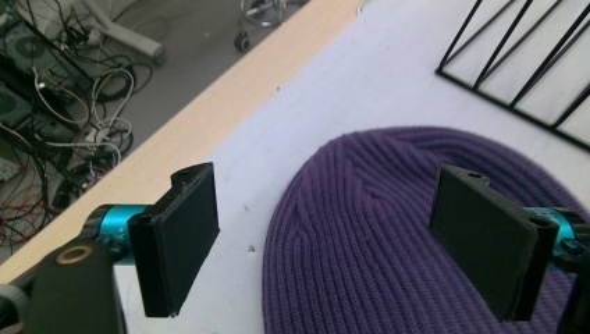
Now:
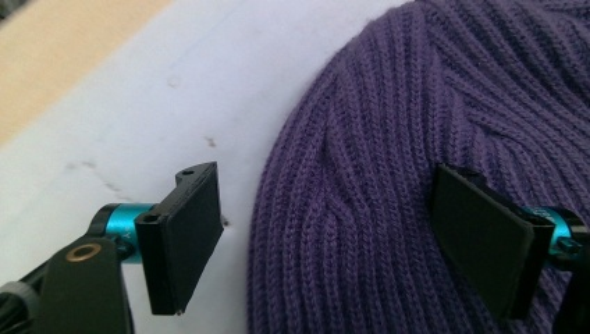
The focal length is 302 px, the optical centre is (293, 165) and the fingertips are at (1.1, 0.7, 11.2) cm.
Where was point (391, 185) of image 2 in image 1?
[326, 223]
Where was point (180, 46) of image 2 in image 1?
[230, 159]
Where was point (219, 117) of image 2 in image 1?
[250, 195]
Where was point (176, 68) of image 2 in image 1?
[228, 171]
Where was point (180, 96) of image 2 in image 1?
[231, 185]
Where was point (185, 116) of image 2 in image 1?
[233, 195]
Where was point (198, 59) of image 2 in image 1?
[240, 165]
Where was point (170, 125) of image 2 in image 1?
[225, 200]
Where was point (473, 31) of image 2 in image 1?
[366, 150]
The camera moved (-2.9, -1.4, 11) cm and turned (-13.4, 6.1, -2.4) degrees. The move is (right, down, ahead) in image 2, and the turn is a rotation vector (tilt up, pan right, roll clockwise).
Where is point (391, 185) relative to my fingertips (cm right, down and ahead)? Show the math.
Match in image 1: (326, 223)
Lens distortion: small
Without the rotation = (326, 223) rotated by (13.4, -6.1, 2.4) degrees = (292, 152)
Shift in x = 292 - 391 = -99 px
Pixels from centre = 292 - 293 = -1 px
Depth = (focal length × move right - pixels from centre × move ahead) / shift = (302 × (-2.9) - (-1) × 11) / (-99) = (-875.8 - (-11)) / (-99) = -864.8 / (-99) = 8.7 cm
Right of the camera = (x - centre x) × depth / focal length = (391 - 293) × 8.7 / 302 = 2.8 cm
Down from the camera = (y - centre y) × depth / focal length = (185 - 165) × 8.7 / 302 = 0.6 cm
Offset = (right, down, depth) - fingertips = (2.8, 0.6, 8.7) - (1.1, 0.7, 11.2) = (1.7, -0.1, -2.5) cm
Would closing now pinch that exact spot? yes
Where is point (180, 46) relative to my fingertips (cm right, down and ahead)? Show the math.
Match in image 1: (230, 159)
Lens distortion: small
Without the rotation = (230, 159) rotated by (13.4, -6.1, 2.4) degrees = (194, 82)
Shift in y = 82 - 46 = 36 px
Pixels from centre = 82 - 165 = -83 px
Depth = (focal length × move down - pixels from centre × move ahead) / shift = (302 × (-1.4) - (-83) × 11) / 36 = (-422.8 - (-913)) / 36 = 490.2 / 36 = 13.6 cm
Right of the camera = (x - centre x) × depth / focal length = (180 - 293) × 13.6 / 302 = -5.1 cm
Down from the camera = (y - centre y) × depth / focal length = (46 - 165) × 13.6 / 302 = -5.4 cm
Offset = (right, down, depth) - fingertips = (-5.1, -5.4, 13.6) - (1.1, 0.7, 11.2) = (-6.2, -6.1, 2.4) cm
Would closing now pinch that exact spot? no
